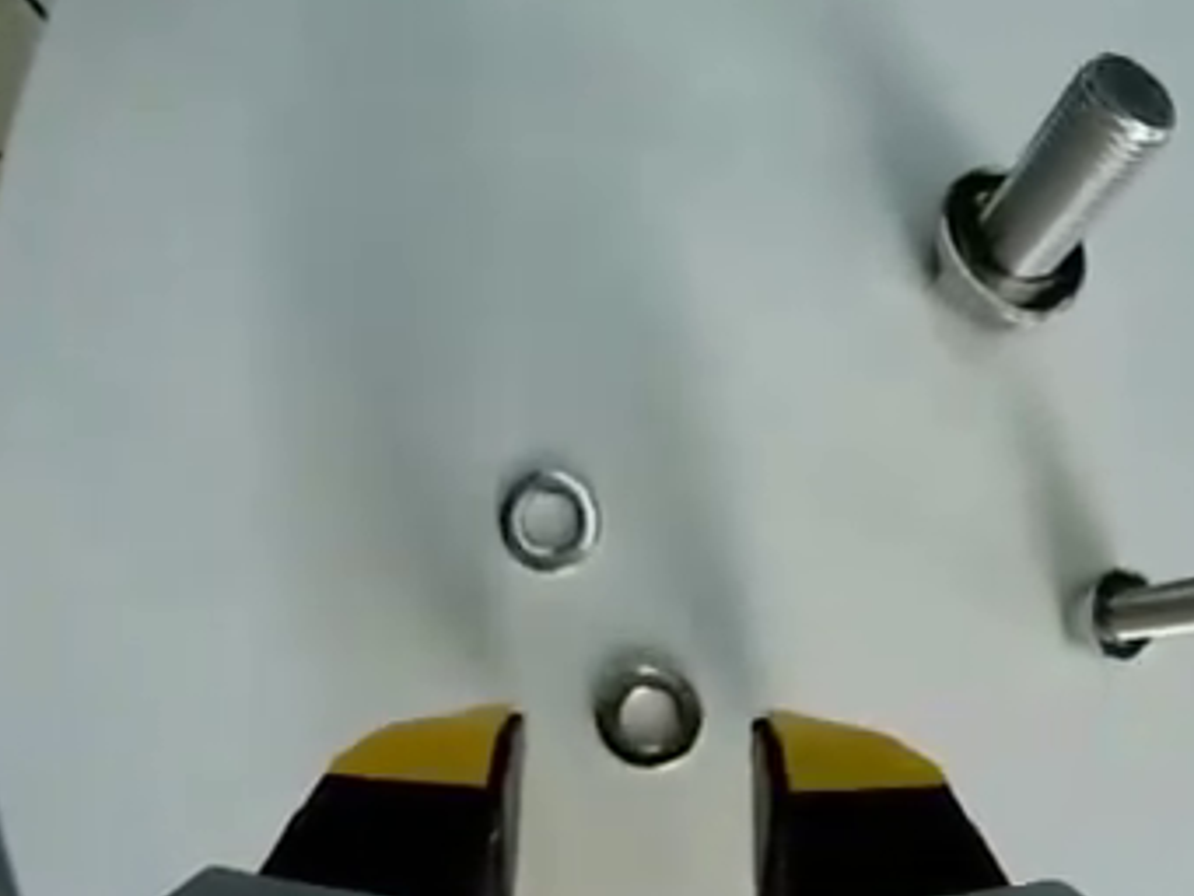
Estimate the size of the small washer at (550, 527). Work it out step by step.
True size: about 2.0 cm
Edge pixels: (536, 469), (561, 567)
Size in the image = sqrt((561 - 536)^2 + (567 - 469)^2) = 101 px
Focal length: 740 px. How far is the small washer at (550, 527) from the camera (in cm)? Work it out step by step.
Distance = focal length * true size / size in the image = 740 * 2.0 / 101 = 14.7 cm
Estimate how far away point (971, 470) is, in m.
0.139
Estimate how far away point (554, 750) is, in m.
0.126
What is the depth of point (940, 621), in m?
0.130
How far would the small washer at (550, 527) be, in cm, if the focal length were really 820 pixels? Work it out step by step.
Distance = focal length * true size / size in the image = 820 * 2.0 / 101 = 16.2 cm
